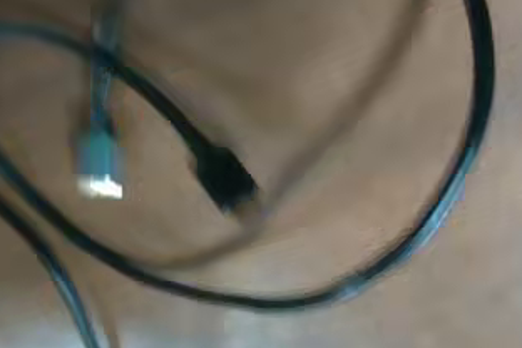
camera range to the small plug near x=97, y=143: 24 cm
